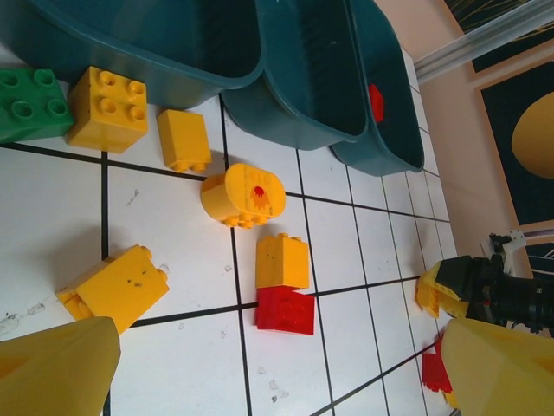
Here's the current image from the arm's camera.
Which fits the blank to make this true, closer to or farther from: 'the green brick located at (30, 104) is ___ the camera than the yellow brick located at (283, 261)'?
a. farther from
b. closer to
b
Sorting objects by depth in ascending order, with depth measured from the camera, which comes first, the yellow brick located at (283, 261) or the green brick located at (30, 104)?
a. the green brick
b. the yellow brick
a
If the yellow brick located at (283, 261) were stacked directly on top of the green brick located at (30, 104), which way would the yellow brick located at (283, 261) have to shift sideways in the image: right or left?
a. right
b. left
b
Suppose a toy car drives from the green brick located at (30, 104) straight to the photo's right side. Does it have to cross the middle of the photo?
a. no
b. yes
b
